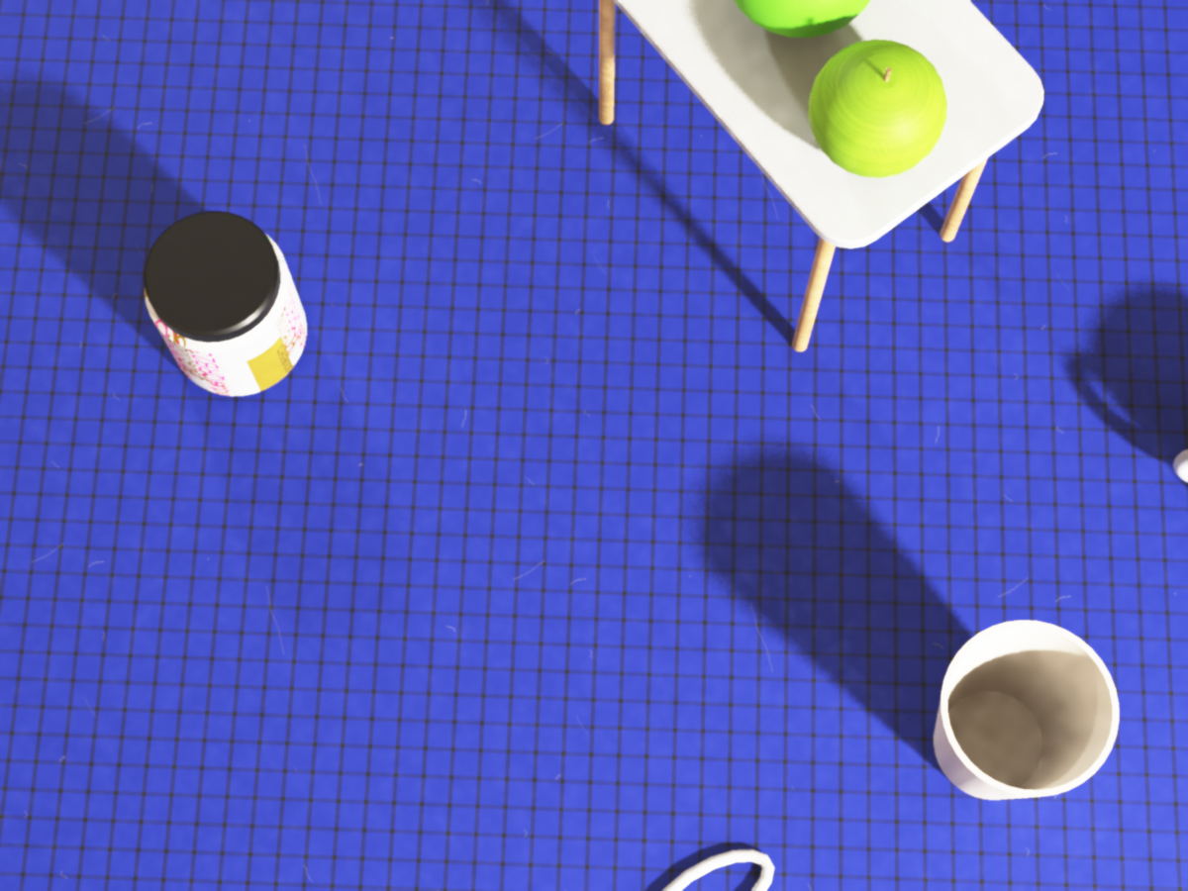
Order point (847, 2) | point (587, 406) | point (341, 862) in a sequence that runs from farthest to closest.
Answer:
point (587, 406) > point (341, 862) > point (847, 2)

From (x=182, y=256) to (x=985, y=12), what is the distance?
0.53 m

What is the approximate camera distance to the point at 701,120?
1306 mm

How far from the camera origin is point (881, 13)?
1.10 meters

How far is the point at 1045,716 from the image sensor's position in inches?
46.29

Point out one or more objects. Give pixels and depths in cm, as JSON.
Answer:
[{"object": "cup", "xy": [1025, 713], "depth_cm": 119.2}]

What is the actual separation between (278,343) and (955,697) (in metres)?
0.43

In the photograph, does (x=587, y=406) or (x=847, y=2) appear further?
(x=587, y=406)

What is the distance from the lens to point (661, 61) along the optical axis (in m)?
1.32

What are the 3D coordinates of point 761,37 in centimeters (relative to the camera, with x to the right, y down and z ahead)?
(8.8, -21.4, 109.7)

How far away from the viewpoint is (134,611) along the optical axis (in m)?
1.21

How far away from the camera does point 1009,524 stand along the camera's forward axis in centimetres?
122.9

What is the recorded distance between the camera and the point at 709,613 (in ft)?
3.98

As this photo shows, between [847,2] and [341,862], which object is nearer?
[847,2]

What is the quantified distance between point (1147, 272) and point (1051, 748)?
30.6cm

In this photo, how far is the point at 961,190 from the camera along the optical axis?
1213mm

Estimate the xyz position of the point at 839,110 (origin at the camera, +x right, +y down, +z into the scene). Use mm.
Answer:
(120, -164, 1024)

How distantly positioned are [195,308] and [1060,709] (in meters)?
0.53
